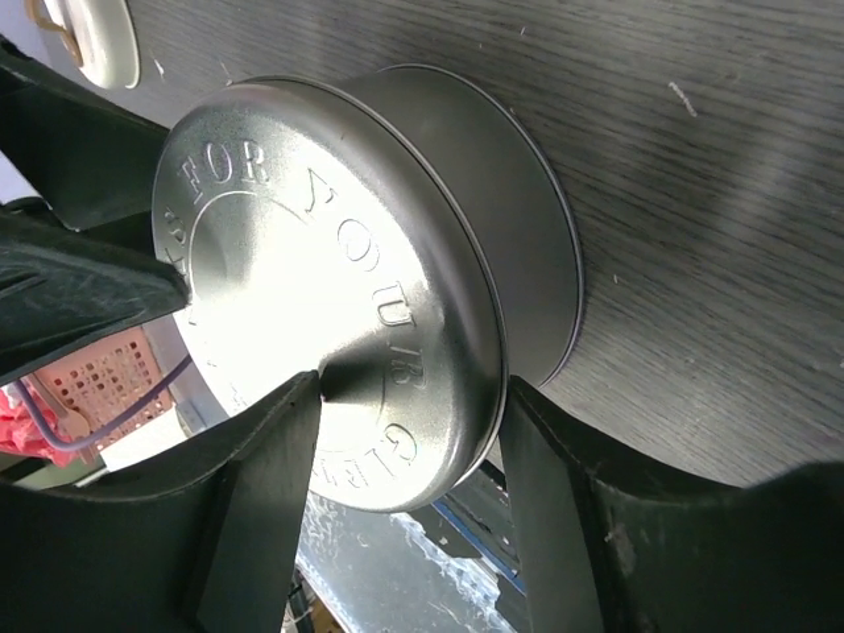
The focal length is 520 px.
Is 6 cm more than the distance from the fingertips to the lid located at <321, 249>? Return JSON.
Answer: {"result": true}
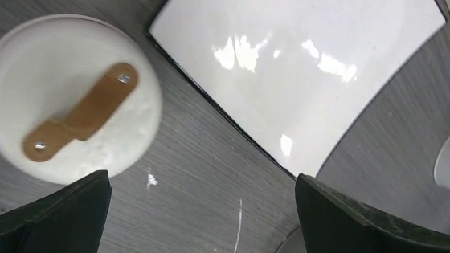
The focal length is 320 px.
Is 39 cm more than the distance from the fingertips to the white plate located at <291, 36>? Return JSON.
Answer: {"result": true}
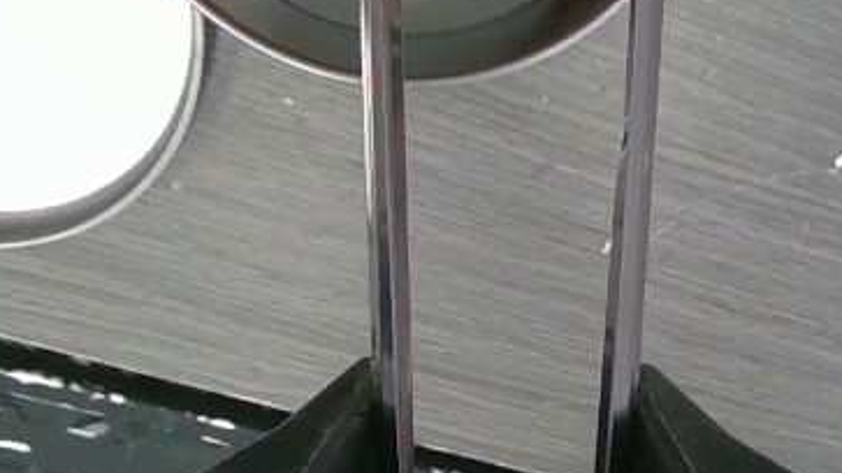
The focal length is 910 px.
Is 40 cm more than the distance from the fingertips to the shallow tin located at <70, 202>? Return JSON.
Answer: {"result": true}
